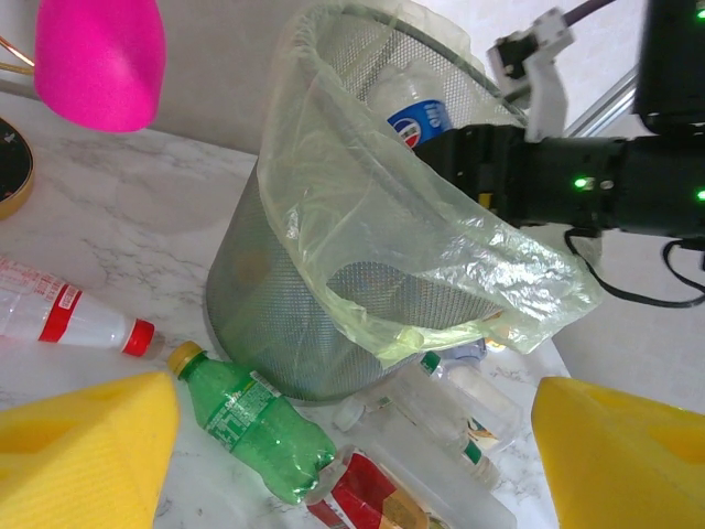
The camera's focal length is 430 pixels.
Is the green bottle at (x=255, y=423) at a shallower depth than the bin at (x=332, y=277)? No.
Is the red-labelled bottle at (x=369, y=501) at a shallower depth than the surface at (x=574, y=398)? No.
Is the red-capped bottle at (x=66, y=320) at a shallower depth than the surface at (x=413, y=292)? No.
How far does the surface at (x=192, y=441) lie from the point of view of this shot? 359 millimetres.
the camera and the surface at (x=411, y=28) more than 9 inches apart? Yes.
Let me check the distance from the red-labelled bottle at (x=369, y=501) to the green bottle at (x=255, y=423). 113 millimetres.
